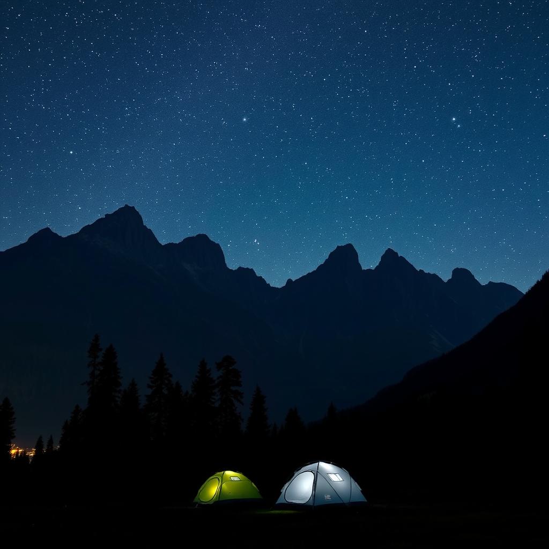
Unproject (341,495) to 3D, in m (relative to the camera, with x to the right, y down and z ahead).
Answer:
(3.17, 10.49, 24.30)

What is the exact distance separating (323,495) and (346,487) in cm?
140

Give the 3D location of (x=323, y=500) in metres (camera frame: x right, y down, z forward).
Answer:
(2.26, 10.53, 23.81)

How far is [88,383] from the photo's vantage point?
5309 cm

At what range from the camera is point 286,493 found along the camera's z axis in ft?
82.7

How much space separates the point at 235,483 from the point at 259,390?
37.1 meters

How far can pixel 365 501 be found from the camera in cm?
2523

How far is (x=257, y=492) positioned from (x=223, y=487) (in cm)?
233

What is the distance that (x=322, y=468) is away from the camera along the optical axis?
24.4 meters

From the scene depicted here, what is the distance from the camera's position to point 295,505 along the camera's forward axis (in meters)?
24.2

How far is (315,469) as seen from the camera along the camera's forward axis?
80.3 feet

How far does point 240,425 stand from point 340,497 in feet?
104

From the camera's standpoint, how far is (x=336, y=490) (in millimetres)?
24250

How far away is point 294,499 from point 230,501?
3839mm

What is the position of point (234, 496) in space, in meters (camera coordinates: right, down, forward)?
(-2.11, 11.59, 26.66)

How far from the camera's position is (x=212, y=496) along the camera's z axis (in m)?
26.8

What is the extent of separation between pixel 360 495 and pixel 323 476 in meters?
2.53

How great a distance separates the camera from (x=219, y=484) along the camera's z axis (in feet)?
87.9
